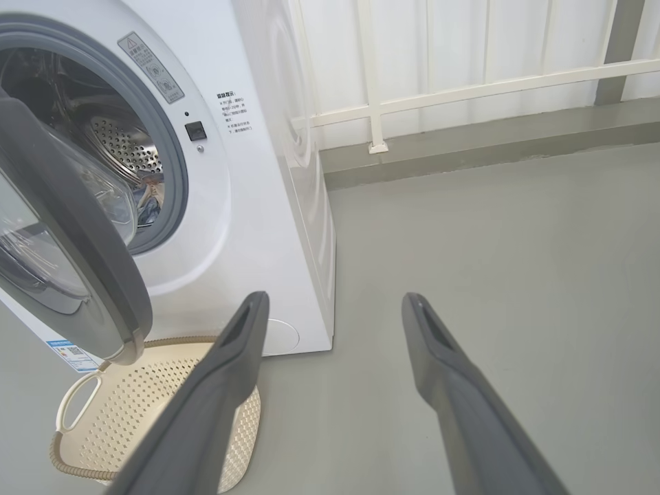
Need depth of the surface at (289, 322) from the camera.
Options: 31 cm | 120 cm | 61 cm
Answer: 61 cm
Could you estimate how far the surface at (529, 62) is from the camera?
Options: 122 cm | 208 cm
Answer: 122 cm
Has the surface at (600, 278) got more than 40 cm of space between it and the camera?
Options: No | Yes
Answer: Yes
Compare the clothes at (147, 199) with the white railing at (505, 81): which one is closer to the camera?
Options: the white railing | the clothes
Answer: the clothes
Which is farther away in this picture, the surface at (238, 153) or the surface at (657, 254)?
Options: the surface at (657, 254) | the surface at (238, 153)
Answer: the surface at (657, 254)
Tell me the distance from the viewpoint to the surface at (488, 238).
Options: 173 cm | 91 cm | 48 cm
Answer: 91 cm
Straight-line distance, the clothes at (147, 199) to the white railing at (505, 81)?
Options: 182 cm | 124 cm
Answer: 124 cm
